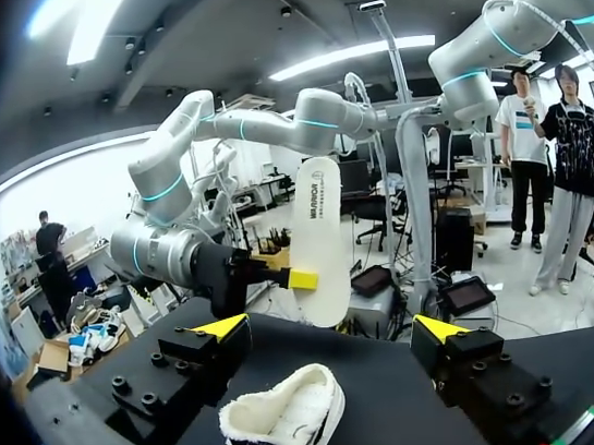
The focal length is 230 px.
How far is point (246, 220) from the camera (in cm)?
316.4
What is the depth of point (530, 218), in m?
2.368
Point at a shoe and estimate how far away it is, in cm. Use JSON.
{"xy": [281, 429], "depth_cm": 21.3}
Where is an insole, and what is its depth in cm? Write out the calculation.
Position in the image: (317, 244)
Endpoints: (308, 159), (325, 326)
Size in the image = sqrt((325 - 308)^2 + (326 - 159)^2) = 168 px
Actual size: about 24.6 cm
Distance from the camera = focal length * actual size / size in the image = 230 * 24.6 / 168 = 33.7 cm
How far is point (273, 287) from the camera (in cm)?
213.9
